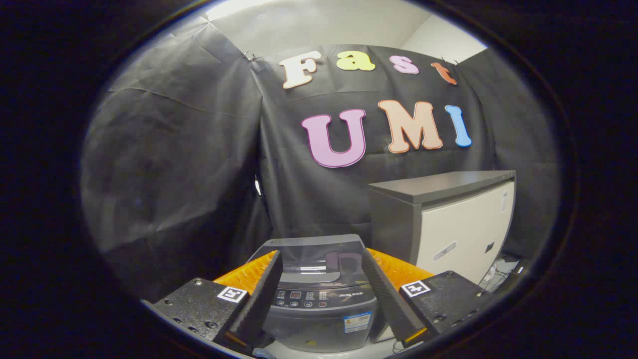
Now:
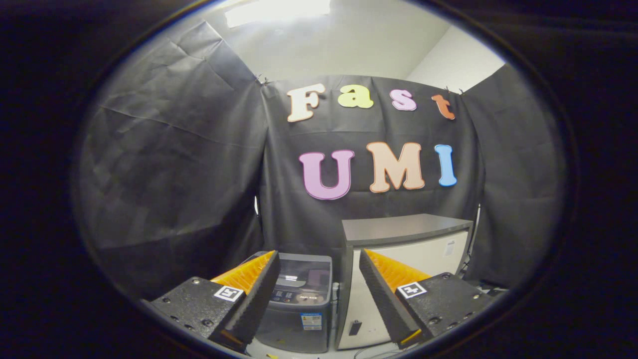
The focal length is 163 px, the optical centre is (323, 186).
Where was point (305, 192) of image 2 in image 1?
[313, 161]
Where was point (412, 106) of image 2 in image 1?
[415, 70]
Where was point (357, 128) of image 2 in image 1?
[363, 88]
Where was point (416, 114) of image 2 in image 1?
[420, 77]
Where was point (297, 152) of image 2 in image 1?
[298, 118]
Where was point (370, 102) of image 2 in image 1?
[371, 66]
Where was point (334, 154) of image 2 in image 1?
[342, 115]
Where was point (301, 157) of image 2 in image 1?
[304, 122]
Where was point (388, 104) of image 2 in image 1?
[390, 68]
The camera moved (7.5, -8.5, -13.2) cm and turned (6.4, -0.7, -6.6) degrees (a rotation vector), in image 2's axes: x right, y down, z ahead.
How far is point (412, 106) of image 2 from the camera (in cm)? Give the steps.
In image 1: (415, 70)
Lens distortion: too large to triangulate
Depth ~ 84.0 cm
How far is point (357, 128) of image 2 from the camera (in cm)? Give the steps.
In image 1: (363, 88)
Lens distortion: too large to triangulate
Depth ~ 84.5 cm
